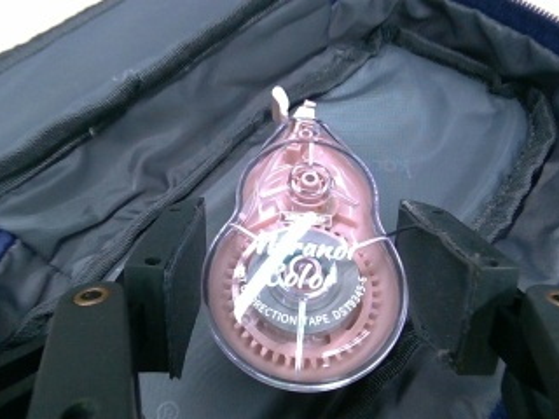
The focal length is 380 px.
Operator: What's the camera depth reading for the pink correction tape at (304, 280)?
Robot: 7.5 centimeters
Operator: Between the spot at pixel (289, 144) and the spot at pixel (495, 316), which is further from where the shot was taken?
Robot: The spot at pixel (289, 144)
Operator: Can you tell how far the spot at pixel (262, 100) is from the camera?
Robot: 16.5 centimeters
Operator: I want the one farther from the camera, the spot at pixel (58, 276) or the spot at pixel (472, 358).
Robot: The spot at pixel (58, 276)
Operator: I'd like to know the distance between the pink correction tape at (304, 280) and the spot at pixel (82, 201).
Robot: 9.4 centimeters
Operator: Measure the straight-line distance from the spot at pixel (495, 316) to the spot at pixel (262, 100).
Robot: 12.4 centimeters
